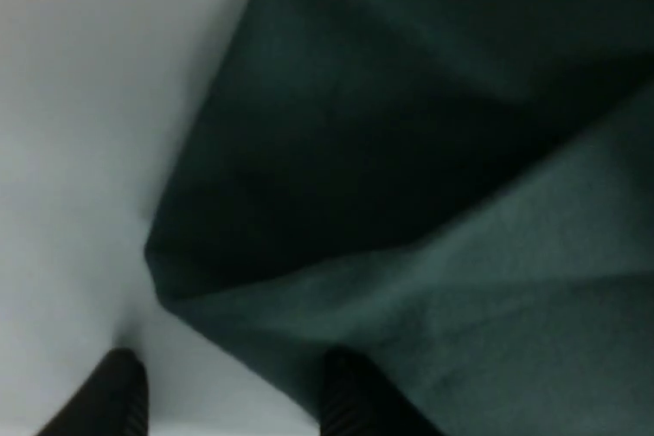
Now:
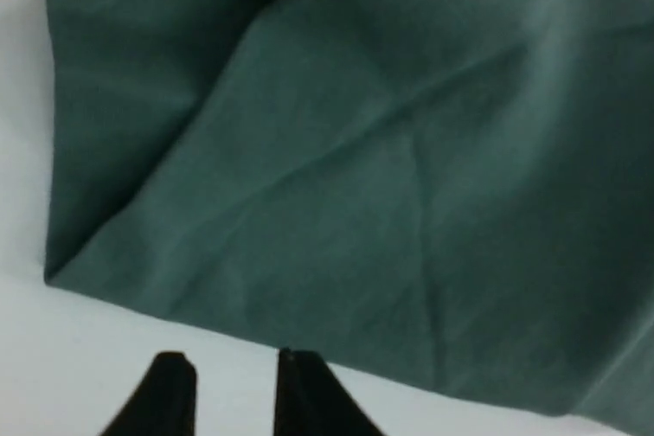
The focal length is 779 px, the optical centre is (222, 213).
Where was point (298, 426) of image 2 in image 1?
on the gripper
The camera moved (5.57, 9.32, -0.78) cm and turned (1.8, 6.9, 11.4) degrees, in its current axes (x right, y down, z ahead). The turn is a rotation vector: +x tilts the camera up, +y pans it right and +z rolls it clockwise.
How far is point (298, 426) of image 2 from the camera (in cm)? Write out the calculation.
Match in image 1: it moves with the camera, so can't triangulate
Depth ≈ 9.3 cm
